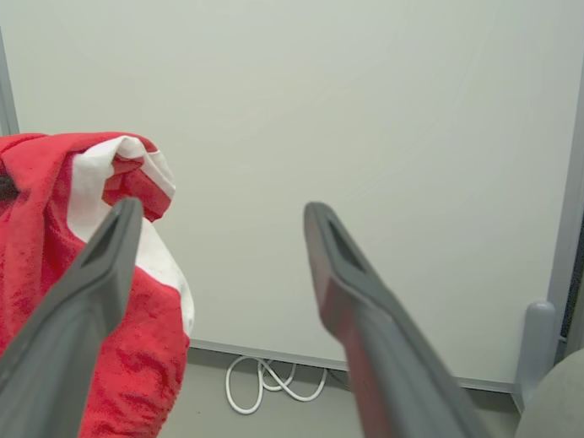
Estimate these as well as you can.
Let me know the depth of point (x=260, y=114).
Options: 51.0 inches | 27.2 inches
27.2 inches
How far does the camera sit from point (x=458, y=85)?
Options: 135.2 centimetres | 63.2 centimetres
63.2 centimetres
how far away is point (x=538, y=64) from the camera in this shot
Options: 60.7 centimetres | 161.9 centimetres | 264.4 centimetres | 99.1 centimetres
60.7 centimetres
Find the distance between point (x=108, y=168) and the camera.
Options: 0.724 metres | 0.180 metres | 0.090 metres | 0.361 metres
0.180 metres
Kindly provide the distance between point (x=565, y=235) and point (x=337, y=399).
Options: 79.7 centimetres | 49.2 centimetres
49.2 centimetres
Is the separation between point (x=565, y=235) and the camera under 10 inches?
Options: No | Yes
No
